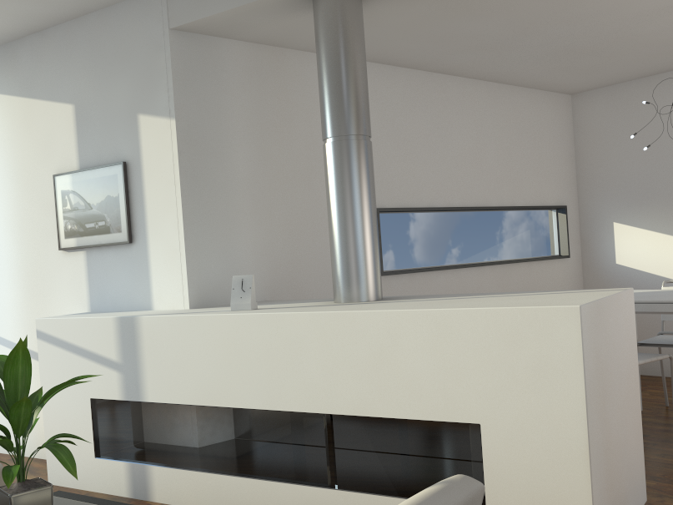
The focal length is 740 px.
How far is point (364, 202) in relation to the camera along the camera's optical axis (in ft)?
10.5

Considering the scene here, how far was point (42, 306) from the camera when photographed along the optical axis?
4256 mm

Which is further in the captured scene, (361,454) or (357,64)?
(357,64)

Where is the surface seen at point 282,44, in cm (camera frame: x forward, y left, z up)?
(399, 29, 111)

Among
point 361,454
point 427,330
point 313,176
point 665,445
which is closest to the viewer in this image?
point 427,330

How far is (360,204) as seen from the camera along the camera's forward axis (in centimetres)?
320

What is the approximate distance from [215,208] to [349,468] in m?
1.57

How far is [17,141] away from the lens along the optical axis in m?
4.33

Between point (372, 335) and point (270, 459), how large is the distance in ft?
2.42

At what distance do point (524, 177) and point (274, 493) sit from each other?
330 centimetres

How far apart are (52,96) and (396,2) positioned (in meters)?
1.98

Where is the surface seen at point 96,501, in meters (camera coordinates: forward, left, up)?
(2.49, 0.81, -0.83)

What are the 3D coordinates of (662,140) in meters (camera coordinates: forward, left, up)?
(5.28, -2.35, 0.81)

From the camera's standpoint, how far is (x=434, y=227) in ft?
16.0

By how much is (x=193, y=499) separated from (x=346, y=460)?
851mm

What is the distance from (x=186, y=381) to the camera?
126 inches

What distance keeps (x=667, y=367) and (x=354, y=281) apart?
325cm

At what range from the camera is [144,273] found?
3.78 meters

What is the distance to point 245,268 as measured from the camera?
3.83 m

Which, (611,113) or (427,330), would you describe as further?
(611,113)

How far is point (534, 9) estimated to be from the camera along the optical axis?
3.66m

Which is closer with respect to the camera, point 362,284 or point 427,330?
point 427,330

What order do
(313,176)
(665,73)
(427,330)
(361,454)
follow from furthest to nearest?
(665,73) → (313,176) → (361,454) → (427,330)
